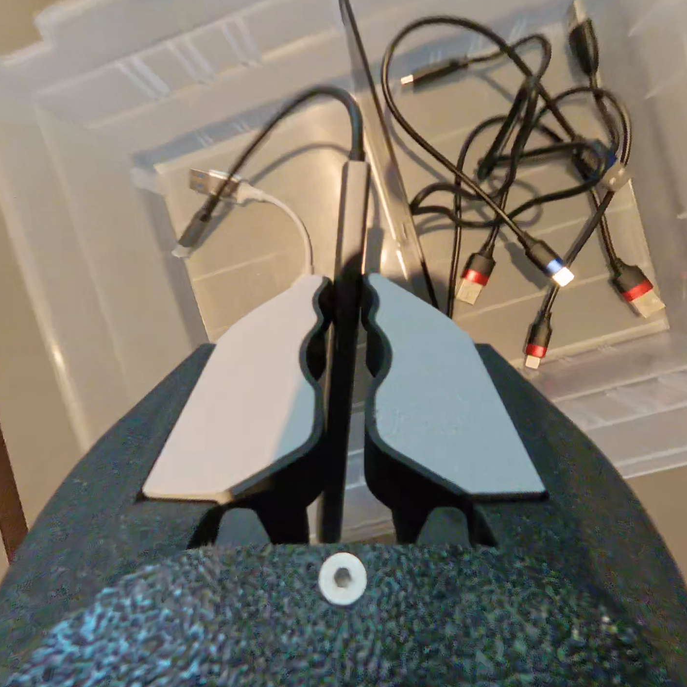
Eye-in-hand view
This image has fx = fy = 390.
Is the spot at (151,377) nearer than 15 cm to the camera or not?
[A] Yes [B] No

B

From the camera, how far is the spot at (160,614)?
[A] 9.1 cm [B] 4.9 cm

B

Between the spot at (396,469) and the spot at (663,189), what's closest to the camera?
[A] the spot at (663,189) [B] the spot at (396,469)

B

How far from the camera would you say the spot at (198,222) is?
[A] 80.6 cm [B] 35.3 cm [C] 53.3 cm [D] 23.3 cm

D

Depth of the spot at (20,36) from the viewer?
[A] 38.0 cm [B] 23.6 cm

B

